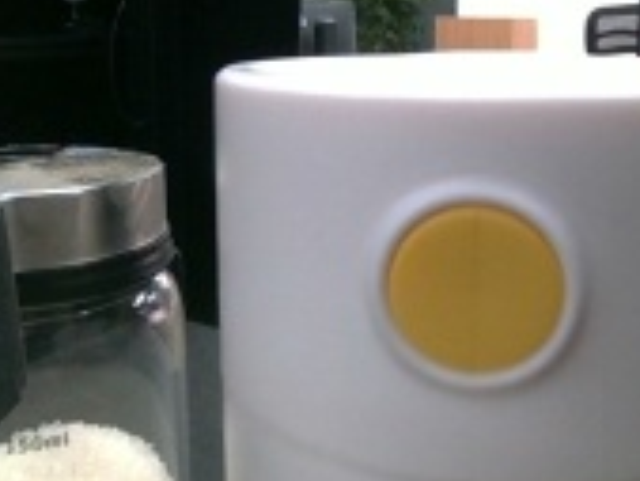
What's the distance from my viewpoint to pixel <32, 62>?
around 4.8 feet
Tell me the distance between the camera and pixel <179, 89>.
around 5.3 feet
Pixel <115, 54> vs pixel <92, 433>, which is nearer the lens?
pixel <92, 433>
Camera-wise, pixel <157, 1> or pixel <437, 1>, which is closer?
pixel <157, 1>
please estimate depth for pixel <107, 58>
around 5.2 feet
